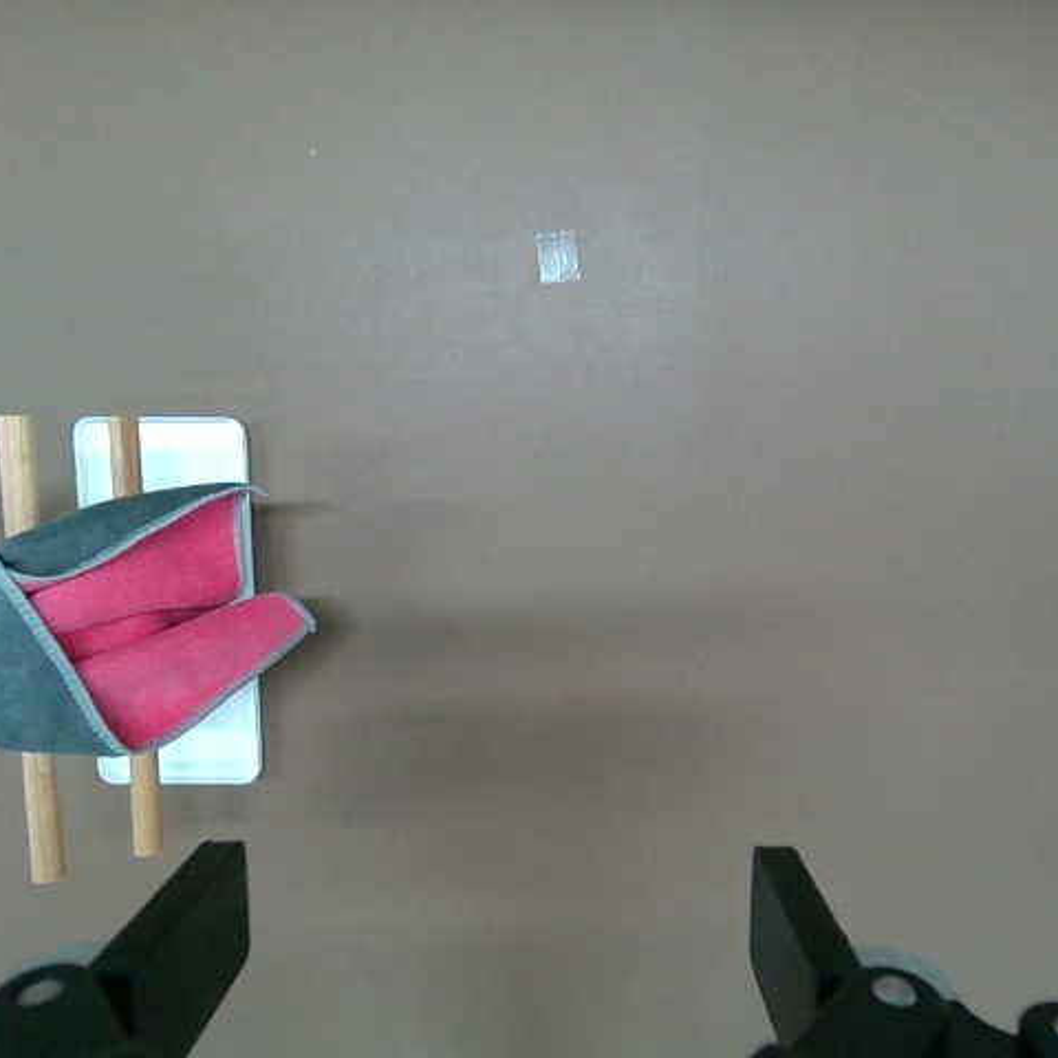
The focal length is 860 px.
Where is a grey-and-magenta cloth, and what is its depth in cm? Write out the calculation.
Location: (93, 633)
Edges: (70, 751), (87, 507)
Size in the image = √((87 − 70)² + (751 − 507)²) = 245 px
True size ≈ 12.0 cm
Distance from the camera = focal length × true size ÷ size in the image = 860 × 12.0 ÷ 245 = 42.1 cm
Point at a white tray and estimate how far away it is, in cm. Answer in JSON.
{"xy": [186, 450], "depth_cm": 53.2}
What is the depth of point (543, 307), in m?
0.528
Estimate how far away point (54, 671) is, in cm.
40.7
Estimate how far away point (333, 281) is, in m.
0.524
